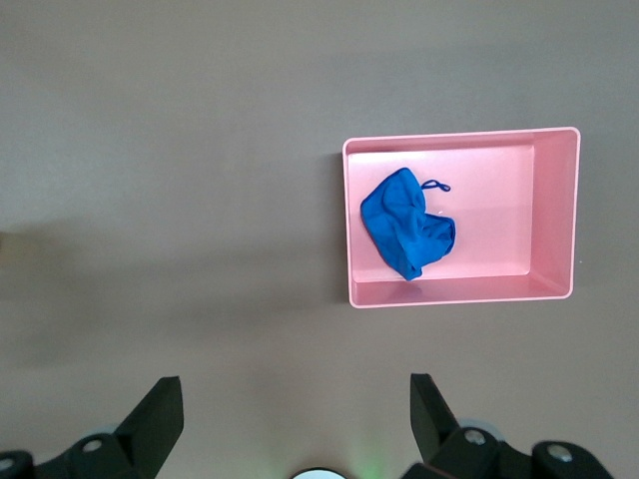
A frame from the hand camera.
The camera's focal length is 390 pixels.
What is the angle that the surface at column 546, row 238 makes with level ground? 87 degrees.
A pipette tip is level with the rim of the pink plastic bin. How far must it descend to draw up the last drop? 3.7in.
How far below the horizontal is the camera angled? 80 degrees.
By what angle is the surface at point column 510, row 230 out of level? 1 degree.
